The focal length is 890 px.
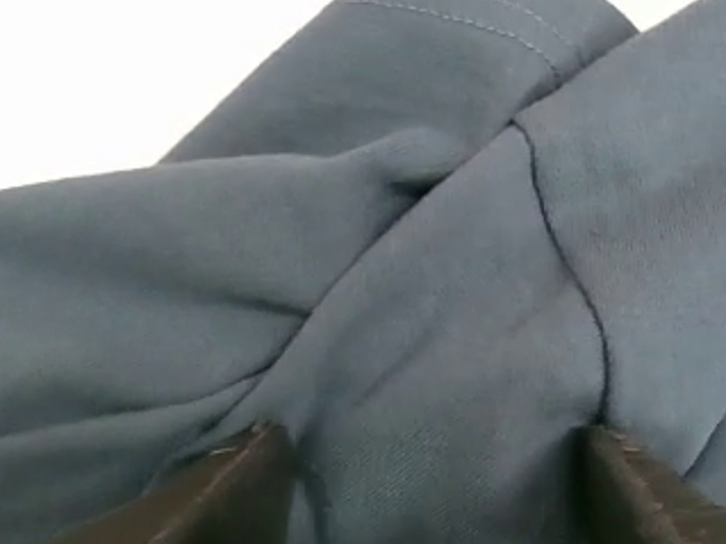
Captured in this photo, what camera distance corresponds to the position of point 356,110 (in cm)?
15.1

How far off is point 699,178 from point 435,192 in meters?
0.044

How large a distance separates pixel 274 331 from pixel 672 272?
2.48 inches

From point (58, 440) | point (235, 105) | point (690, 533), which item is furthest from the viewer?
point (235, 105)

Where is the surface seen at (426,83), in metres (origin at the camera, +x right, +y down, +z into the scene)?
(0.011, -0.031, 0.151)

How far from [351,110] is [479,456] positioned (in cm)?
6.0

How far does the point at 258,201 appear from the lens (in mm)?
140

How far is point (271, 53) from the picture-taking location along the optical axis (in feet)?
0.526

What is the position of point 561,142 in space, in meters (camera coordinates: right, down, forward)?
(0.032, -0.021, 0.142)

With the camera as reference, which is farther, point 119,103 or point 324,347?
point 119,103

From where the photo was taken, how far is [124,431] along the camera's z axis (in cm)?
13.4

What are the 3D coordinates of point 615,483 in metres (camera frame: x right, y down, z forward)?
(0.034, 0.028, 0.115)

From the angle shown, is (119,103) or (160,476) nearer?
(160,476)

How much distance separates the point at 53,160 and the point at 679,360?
11.1 centimetres

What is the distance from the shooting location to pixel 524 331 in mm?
136

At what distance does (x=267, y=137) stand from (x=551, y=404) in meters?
0.063

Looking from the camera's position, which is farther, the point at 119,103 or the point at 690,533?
the point at 119,103

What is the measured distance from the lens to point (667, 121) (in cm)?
14.5

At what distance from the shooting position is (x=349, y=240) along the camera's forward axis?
0.462 feet

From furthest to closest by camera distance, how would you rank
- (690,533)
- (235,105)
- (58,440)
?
1. (235,105)
2. (58,440)
3. (690,533)

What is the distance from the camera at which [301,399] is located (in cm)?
13.6

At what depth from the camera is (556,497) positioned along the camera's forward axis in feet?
0.442

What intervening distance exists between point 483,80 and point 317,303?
4.7 cm
